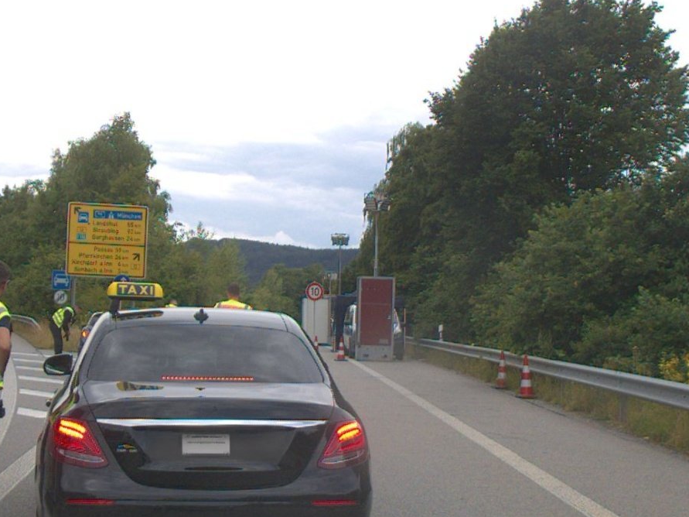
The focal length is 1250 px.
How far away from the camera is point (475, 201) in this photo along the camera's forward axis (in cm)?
4496

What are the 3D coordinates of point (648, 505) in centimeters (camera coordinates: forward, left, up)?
(1021, -245, -190)

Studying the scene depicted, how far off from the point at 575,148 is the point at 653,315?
2117 cm

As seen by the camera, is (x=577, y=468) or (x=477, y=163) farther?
(x=477, y=163)

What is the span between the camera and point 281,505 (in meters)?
6.09

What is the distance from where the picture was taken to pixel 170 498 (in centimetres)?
584

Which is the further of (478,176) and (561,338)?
(478,176)

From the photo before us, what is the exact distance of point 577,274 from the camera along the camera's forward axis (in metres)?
24.7

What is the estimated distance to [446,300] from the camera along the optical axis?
4754cm

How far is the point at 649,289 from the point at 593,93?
21.5 m

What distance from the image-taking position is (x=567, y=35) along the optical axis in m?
42.5

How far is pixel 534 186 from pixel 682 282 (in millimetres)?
18032

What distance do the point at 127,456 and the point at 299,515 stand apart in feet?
2.94

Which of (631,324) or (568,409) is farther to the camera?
(631,324)

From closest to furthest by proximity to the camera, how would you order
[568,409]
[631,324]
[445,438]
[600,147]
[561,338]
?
[445,438] → [568,409] → [631,324] → [561,338] → [600,147]

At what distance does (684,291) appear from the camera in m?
23.9

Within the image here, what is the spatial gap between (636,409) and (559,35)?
26.0m

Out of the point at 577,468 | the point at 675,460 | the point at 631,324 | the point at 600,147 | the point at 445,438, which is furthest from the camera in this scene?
the point at 600,147

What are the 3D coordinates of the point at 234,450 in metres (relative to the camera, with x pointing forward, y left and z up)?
(6.12, 0.54, -0.90)

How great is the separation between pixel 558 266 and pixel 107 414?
67.0ft

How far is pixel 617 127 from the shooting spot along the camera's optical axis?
42777 mm

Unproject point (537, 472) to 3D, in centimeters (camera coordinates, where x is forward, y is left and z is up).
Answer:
(1206, -184, -195)

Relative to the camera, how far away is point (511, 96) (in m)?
42.0
